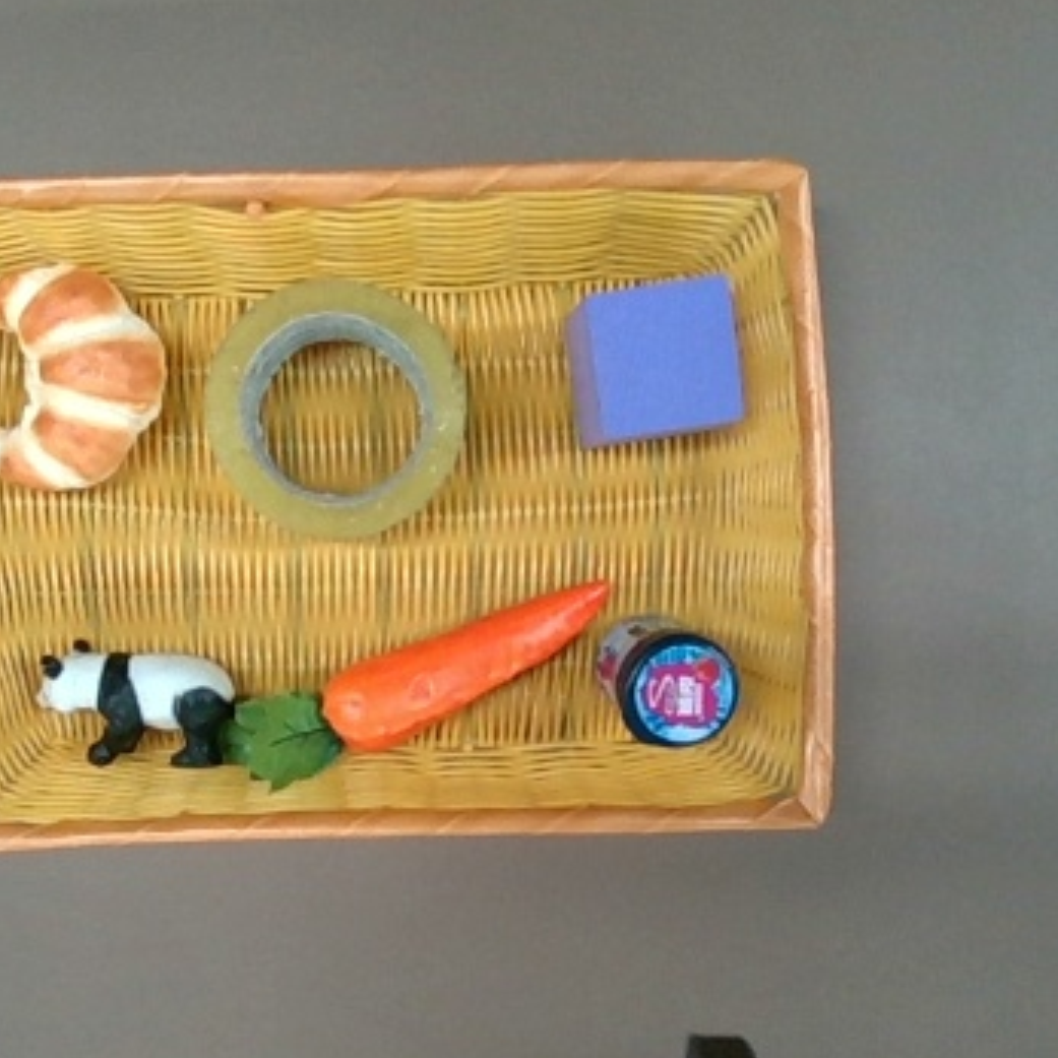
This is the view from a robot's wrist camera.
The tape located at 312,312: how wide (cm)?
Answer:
11.0 centimetres.
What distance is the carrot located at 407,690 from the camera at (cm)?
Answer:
53.4 centimetres.
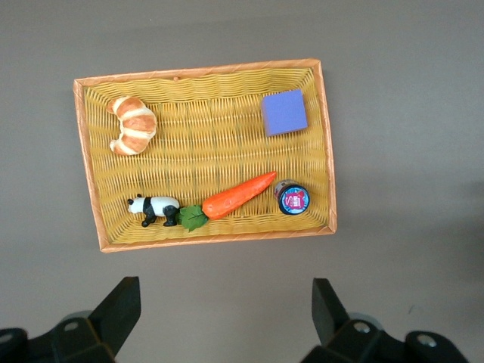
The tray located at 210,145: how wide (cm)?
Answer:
27.7 centimetres.
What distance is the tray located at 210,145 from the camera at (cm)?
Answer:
52.6 centimetres.
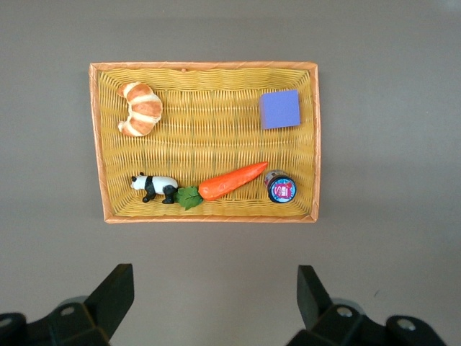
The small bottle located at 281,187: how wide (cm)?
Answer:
4.8 centimetres.
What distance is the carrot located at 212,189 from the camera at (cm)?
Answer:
52.6 centimetres.
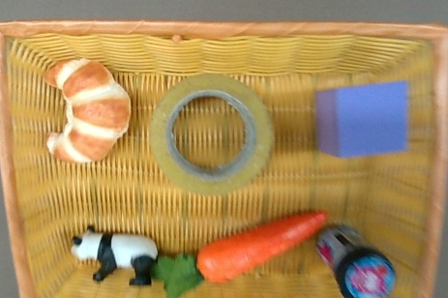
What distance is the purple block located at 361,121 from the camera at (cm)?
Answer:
32.0 centimetres.
